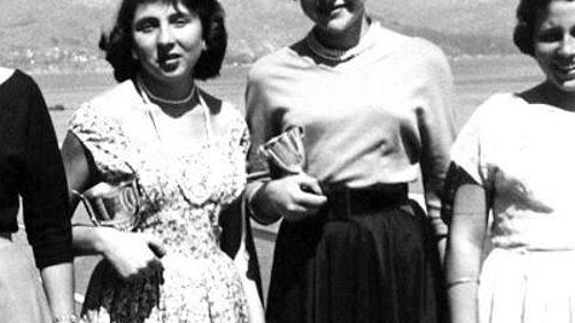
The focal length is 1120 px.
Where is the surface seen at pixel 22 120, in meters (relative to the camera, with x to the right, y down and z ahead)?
(-0.58, -0.09, 2.44)

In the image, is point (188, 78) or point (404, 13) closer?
point (188, 78)

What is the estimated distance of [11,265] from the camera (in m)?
2.45

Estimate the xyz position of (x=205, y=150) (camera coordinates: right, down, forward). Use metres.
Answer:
(-0.20, -0.03, 2.69)

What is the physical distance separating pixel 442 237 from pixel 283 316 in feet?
1.48

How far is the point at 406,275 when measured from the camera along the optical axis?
280 centimetres

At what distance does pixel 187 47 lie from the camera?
8.76 ft

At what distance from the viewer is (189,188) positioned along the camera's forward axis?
104 inches

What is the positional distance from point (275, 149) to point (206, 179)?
195 millimetres

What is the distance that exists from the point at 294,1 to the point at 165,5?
390 millimetres

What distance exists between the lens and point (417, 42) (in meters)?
2.86

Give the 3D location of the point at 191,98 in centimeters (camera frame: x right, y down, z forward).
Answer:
(-24, -16, 276)

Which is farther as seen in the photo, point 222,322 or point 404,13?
point 404,13

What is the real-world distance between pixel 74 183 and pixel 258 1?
3.05 meters

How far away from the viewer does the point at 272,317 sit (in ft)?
9.38

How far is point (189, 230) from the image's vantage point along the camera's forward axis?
2.67 metres

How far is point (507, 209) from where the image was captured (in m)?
2.68

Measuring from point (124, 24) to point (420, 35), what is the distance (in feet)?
2.66

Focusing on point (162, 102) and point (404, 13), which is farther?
point (404, 13)

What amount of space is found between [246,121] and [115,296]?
569 millimetres

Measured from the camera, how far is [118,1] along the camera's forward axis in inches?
107
